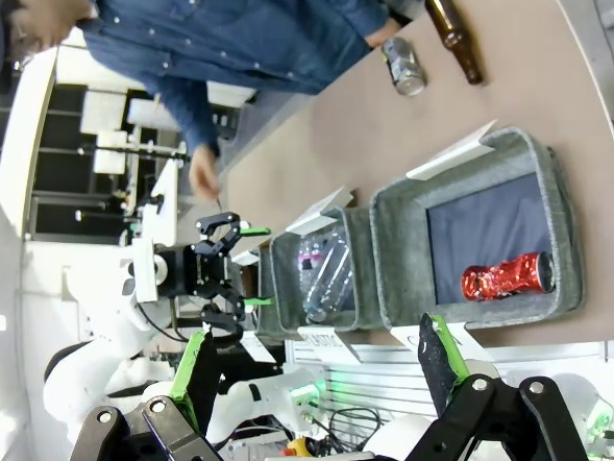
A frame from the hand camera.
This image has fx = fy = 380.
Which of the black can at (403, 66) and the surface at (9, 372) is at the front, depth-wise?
black can at (403, 66)
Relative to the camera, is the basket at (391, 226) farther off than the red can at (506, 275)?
yes
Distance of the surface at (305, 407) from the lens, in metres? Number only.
1.024
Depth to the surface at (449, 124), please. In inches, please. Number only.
23.0
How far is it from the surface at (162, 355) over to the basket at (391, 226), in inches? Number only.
75.1
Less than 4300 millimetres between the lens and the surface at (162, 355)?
yes
